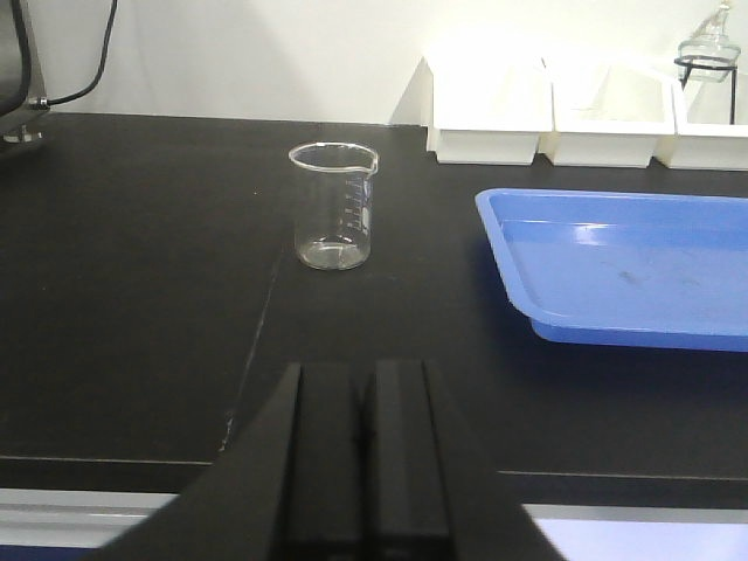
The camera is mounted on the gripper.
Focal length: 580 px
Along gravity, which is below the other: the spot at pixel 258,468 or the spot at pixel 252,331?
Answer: the spot at pixel 252,331
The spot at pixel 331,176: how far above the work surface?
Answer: 9.1 cm
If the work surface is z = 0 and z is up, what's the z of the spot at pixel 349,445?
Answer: 18.4 cm
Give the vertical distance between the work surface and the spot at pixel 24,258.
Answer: 0.0 cm
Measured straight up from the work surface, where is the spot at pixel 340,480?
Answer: 18.5 cm
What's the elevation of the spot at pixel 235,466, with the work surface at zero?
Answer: 18.8 cm
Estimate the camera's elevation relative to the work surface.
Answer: 25.1 cm
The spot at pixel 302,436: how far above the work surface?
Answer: 18.3 cm
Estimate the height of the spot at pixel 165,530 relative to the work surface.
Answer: 19.2 cm
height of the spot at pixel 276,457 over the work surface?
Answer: 18.7 cm
